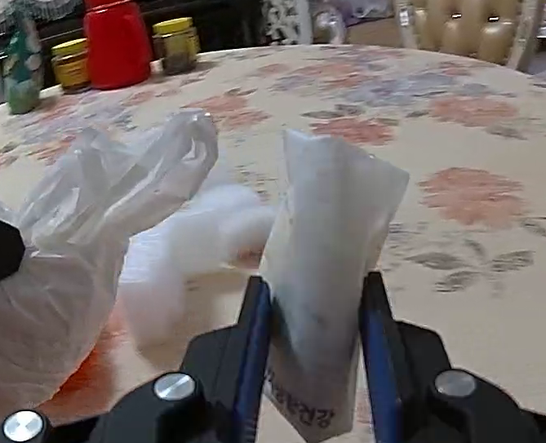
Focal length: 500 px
is the spot at pixel (193,361) more distant from the lens than the spot at pixel (406,33) -> no
What's the distance from my viewpoint to the spot at pixel (246,368)? Answer in a sentence. -> The spot at pixel (246,368) appears at a camera distance of 9.2 centimeters.
what depth is the spot at pixel (540,134) at
Answer in a sentence. -> The spot at pixel (540,134) sits 49.4 centimeters from the camera.
distance camera the spot at pixel (490,242)
Answer in a sentence. -> The range from the camera to the spot at pixel (490,242) is 34.2 centimeters.
Which one is deeper in the image, the spot at pixel (486,353) or the spot at pixel (296,36)? Answer in a sentence. -> Of the spot at pixel (296,36) and the spot at pixel (486,353), the more distant from the viewpoint is the spot at pixel (296,36).
How far apart, point to point, are the spot at pixel (246,368) and the spot at pixel (406,33)? Reply in plain English. -> Straight-line distance, the spot at pixel (246,368) to the spot at pixel (406,33): 153.0 centimeters.
How far would I have to move to get from the spot at pixel (296,36) to the spot at pixel (486,353) in a straight line? Answer in a sentence. -> The spot at pixel (296,36) and the spot at pixel (486,353) are 261.2 centimeters apart.
